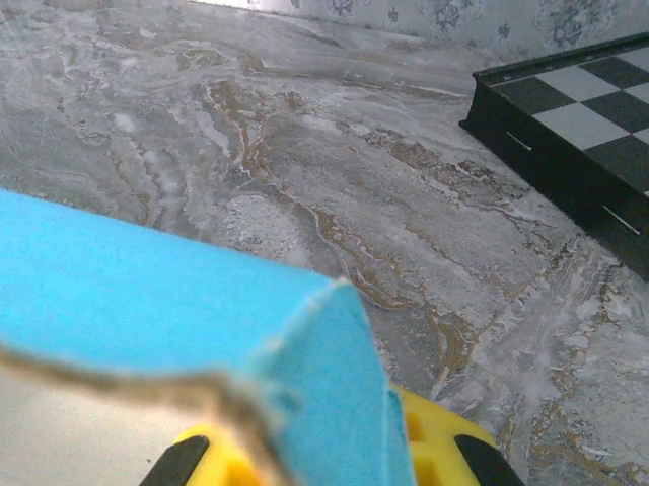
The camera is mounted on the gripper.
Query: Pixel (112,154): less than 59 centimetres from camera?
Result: yes
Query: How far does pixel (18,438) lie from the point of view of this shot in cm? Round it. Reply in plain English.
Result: Around 14 centimetres.
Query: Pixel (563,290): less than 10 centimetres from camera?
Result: no
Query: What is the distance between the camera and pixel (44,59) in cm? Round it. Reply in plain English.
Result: It's about 39 centimetres away.
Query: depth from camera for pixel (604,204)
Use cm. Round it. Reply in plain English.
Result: The camera is 22 centimetres from pixel (604,204).
